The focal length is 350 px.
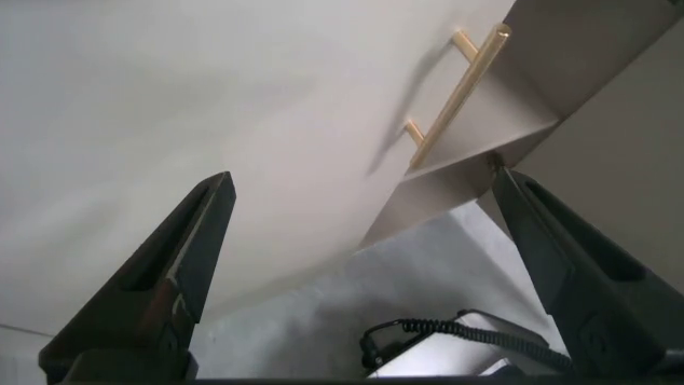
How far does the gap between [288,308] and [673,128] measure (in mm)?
753

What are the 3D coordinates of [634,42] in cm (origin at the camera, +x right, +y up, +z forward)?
(42.0, 21.5, 50.4)

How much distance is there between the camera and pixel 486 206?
858 mm

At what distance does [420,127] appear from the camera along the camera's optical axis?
36.0 cm

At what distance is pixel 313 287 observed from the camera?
0.83m

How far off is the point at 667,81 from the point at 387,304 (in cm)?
65.1

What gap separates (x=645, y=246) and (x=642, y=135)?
205mm

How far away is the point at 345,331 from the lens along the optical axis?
2.607 ft

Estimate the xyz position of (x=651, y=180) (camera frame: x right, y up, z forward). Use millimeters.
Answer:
(494, 19, 559)

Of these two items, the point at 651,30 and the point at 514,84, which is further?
the point at 514,84

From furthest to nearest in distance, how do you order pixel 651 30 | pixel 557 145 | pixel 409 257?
pixel 409 257
pixel 557 145
pixel 651 30

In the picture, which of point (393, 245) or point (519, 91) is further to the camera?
point (393, 245)

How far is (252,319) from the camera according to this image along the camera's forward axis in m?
0.76

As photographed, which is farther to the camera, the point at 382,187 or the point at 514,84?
the point at 514,84

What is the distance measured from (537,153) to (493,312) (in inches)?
16.92

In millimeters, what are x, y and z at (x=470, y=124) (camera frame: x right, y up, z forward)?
(221, 116, 605)

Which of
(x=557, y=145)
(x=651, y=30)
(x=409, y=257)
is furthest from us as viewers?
(x=409, y=257)

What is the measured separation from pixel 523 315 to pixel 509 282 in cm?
8.9

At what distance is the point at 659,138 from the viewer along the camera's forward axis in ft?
1.73

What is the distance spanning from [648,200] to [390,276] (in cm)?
52.8

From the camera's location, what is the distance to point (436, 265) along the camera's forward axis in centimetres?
91.6

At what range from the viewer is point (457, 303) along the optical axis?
88.2 cm

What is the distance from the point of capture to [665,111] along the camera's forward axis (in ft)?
1.67
